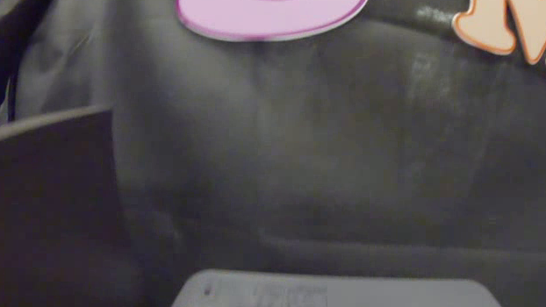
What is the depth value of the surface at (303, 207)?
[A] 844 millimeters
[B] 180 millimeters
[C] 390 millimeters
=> C
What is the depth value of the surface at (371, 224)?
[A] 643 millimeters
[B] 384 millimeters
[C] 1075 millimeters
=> B
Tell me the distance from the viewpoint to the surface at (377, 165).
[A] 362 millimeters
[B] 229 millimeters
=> A
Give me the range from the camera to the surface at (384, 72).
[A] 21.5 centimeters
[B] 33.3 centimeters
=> B
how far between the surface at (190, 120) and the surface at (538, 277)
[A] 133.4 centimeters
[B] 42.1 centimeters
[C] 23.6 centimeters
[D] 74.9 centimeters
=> D
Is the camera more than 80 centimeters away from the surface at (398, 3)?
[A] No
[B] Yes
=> A
